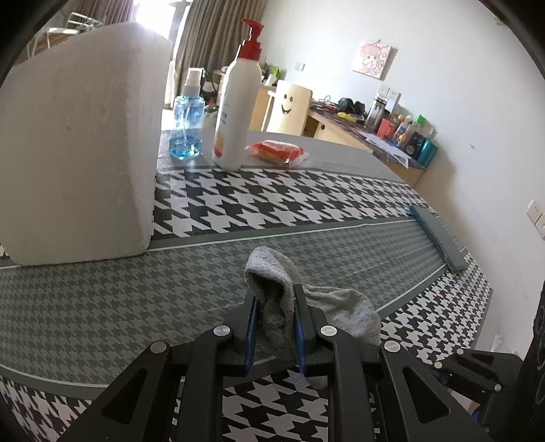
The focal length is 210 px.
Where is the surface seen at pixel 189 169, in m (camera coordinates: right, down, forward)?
(-0.108, -0.087, 0.244)

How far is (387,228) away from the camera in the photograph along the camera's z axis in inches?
10.70

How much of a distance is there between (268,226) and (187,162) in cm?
15.2

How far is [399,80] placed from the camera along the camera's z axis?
2.844 ft

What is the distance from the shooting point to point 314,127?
3.248 ft

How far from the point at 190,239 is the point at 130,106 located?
12.0 cm

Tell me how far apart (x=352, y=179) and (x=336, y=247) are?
200mm

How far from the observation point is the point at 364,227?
25.5 centimetres

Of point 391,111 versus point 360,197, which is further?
point 391,111

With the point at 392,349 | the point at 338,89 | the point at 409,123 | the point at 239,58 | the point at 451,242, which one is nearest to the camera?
the point at 392,349

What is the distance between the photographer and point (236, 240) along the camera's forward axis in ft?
0.60

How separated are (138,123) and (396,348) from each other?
16.2cm

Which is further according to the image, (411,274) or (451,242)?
(451,242)

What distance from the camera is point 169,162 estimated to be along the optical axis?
24.6cm

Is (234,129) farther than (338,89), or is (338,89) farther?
(338,89)

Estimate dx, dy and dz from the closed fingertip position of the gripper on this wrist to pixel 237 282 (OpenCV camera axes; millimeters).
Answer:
(-28, 0, 24)

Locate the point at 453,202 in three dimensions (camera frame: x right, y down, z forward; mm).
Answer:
(942, -184, 795)

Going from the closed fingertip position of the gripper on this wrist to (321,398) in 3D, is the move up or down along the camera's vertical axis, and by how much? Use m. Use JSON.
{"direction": "down", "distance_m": 0.072}

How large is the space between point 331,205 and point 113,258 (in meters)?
0.25

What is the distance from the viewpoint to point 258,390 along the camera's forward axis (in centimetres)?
10.3

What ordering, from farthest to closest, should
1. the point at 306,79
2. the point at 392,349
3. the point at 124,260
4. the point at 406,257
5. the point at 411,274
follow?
1. the point at 306,79
2. the point at 406,257
3. the point at 411,274
4. the point at 124,260
5. the point at 392,349

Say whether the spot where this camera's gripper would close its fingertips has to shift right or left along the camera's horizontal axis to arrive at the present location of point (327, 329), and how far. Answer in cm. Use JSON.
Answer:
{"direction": "right", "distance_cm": 2.2}

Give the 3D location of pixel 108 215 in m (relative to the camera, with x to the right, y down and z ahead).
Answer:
(-0.108, -0.014, 0.105)

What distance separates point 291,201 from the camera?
250 mm

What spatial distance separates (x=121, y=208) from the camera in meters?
0.11

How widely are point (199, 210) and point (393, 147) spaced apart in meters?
1.02

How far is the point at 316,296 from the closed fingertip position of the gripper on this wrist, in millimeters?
34
